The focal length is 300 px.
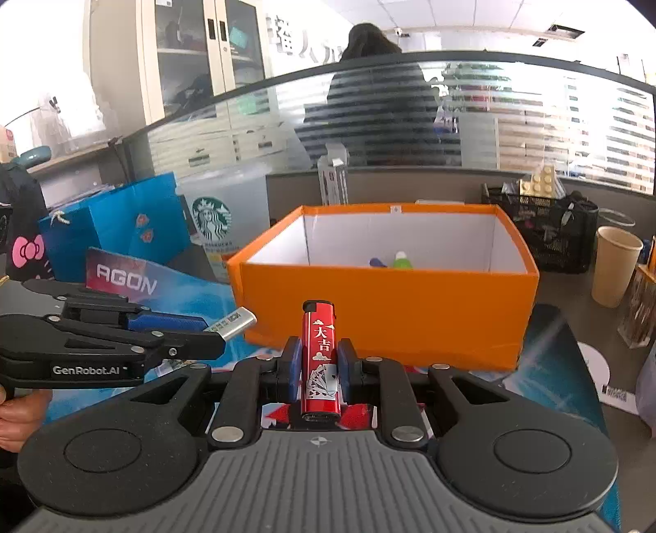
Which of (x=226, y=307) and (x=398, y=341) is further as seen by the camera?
(x=226, y=307)

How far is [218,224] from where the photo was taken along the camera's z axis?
0.444 meters

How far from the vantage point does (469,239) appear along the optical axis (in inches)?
15.06

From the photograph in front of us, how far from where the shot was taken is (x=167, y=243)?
0.640 meters

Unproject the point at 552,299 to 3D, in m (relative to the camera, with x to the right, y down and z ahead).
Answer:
(0.316, 0.036, 0.320)

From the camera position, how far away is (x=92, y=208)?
0.424 meters

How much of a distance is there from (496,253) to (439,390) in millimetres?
350

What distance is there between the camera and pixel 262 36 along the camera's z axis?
1.252 metres

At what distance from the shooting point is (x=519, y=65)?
0.343m

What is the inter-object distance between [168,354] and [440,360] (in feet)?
0.731

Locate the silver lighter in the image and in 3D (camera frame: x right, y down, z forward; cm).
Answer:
(234, 320), at (-5.7, 3.3, 20.6)

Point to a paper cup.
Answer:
(615, 265)

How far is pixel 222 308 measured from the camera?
419mm

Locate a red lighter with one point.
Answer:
[320,357]

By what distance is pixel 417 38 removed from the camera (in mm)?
3553

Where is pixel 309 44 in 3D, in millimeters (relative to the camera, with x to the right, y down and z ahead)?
(-69, -2222, 2382)

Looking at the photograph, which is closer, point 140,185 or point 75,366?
point 75,366

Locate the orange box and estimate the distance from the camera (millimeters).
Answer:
[386,316], 253 millimeters

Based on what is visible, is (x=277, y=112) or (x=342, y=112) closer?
(x=342, y=112)

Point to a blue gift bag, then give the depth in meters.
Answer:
[119,226], 0.500 meters

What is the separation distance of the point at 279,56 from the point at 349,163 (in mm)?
2106

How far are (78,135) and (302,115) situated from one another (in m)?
0.795

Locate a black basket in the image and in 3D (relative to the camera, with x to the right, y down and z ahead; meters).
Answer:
(550,230), at (0.355, -0.064, 0.362)
